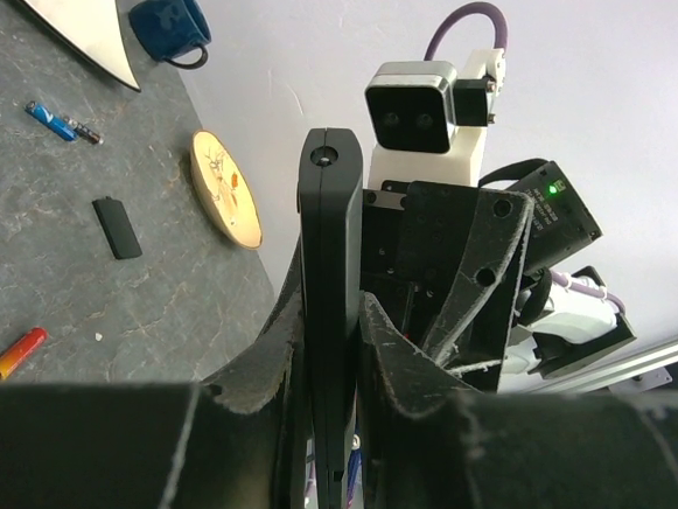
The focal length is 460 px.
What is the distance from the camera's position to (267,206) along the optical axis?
2.686 feet

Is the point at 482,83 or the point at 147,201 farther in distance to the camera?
the point at 147,201

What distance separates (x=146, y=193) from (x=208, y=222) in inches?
5.69

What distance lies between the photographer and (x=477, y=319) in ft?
0.701

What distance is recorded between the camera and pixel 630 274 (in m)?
0.798

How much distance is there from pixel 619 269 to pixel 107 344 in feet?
2.647

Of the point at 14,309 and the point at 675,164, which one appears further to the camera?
the point at 675,164

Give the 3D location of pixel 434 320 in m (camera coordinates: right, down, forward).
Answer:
(0.039, 0.027, 0.185)

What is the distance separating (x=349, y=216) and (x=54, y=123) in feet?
1.276

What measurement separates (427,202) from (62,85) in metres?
0.383

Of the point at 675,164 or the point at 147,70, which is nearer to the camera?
the point at 147,70

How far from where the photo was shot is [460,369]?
0.204 m

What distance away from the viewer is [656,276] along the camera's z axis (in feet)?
2.604

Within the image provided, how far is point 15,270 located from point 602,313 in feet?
1.689

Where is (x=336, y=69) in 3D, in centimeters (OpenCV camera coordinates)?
(-0.4, -31.9, 78.1)

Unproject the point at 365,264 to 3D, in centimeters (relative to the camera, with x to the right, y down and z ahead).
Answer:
(1.5, 0.5, 25.0)

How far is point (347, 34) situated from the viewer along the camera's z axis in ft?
2.533

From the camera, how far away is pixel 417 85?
21.6 cm

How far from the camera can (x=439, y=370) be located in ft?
0.280

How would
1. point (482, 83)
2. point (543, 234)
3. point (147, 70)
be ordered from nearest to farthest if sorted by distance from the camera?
point (482, 83)
point (543, 234)
point (147, 70)

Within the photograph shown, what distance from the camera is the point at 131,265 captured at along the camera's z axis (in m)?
0.420

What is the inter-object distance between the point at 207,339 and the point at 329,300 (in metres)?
0.439

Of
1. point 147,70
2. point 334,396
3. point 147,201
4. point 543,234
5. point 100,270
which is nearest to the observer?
point 334,396
